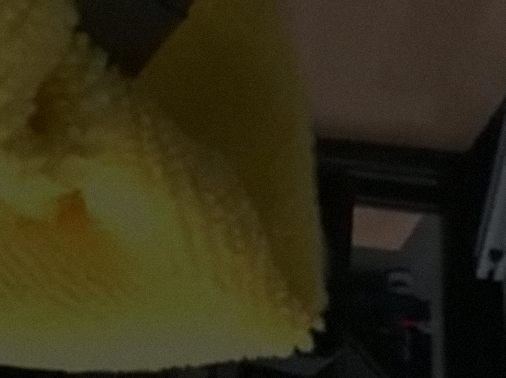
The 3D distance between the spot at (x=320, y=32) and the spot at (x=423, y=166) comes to 170 mm.
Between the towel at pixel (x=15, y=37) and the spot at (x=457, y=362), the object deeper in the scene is the spot at (x=457, y=362).
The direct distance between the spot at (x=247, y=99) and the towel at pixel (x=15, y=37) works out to 47 mm.
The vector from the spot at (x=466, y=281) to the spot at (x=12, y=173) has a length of 557 mm.
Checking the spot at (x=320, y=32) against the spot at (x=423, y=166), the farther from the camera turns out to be the spot at (x=423, y=166).
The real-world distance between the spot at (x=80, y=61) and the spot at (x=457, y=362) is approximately 533 mm.
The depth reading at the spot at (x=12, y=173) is 79 mm.
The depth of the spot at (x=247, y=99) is 115 mm.
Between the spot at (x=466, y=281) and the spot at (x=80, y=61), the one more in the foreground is the spot at (x=80, y=61).
